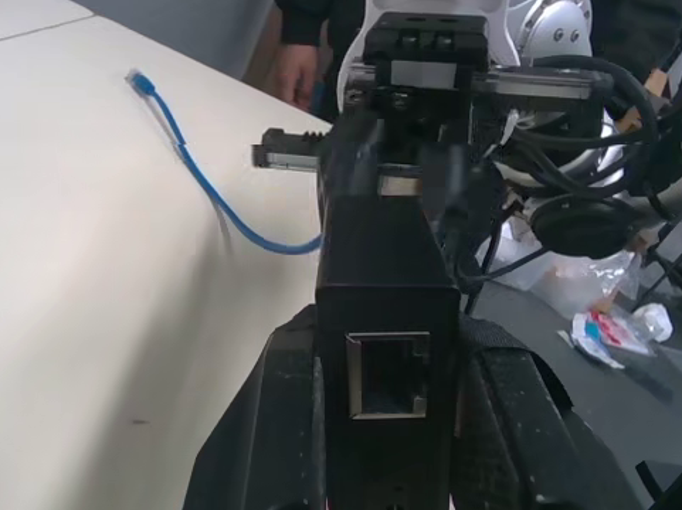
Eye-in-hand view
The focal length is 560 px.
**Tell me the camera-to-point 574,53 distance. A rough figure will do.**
About 27 cm.

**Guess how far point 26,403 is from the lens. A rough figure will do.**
Maybe 20 cm.

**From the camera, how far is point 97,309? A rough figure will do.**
Its depth is about 25 cm.

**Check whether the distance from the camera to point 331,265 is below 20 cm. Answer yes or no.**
yes

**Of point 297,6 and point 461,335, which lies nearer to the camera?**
Point 461,335 is closest.

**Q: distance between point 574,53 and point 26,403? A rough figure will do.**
It's about 28 cm.

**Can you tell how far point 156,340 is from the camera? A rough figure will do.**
The camera is 25 cm from point 156,340.

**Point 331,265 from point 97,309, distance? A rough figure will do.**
That's roughly 20 cm.

